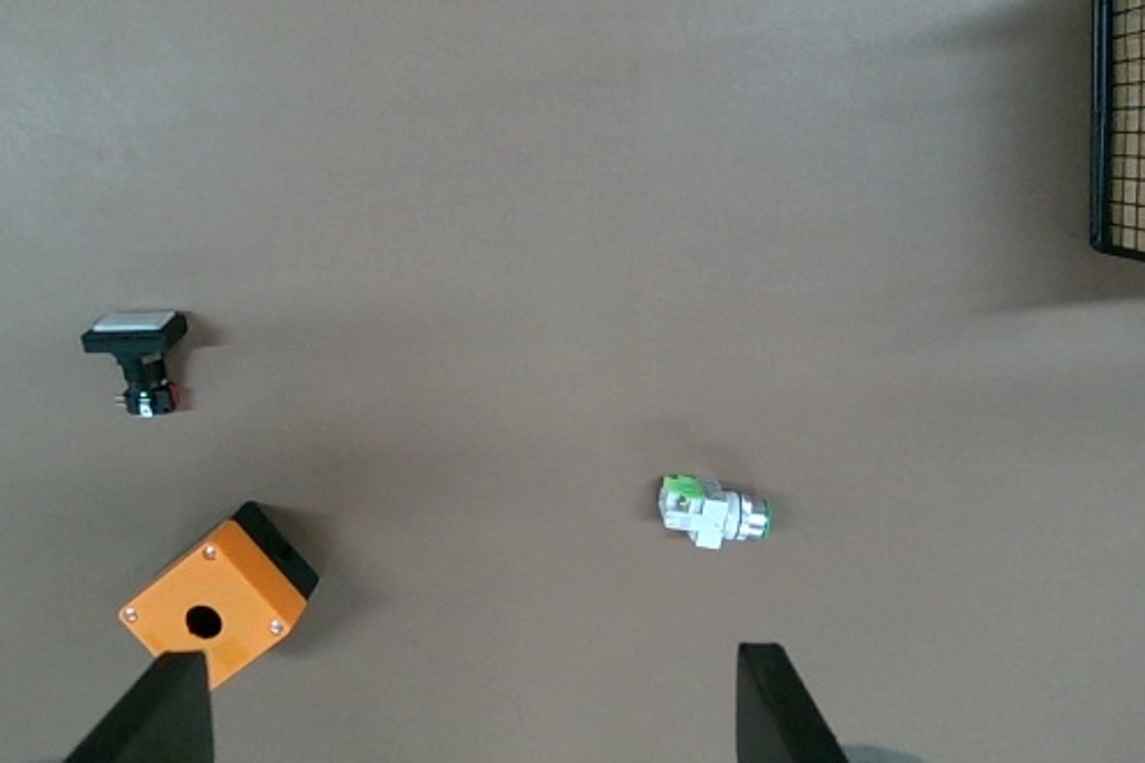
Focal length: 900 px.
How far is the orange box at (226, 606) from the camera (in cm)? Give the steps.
Real size ≈ 7.3 cm
Edge pixels: (182, 554), (264, 651)
Apparent size = √((264 − 182)² + (651 − 554)²) = 127 px
Distance = focal length × real size ÷ apparent size = 900 × 7.3 ÷ 127 = 51.7 cm
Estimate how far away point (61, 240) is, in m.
0.538
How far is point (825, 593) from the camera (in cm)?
56.3
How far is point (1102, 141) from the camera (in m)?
0.494
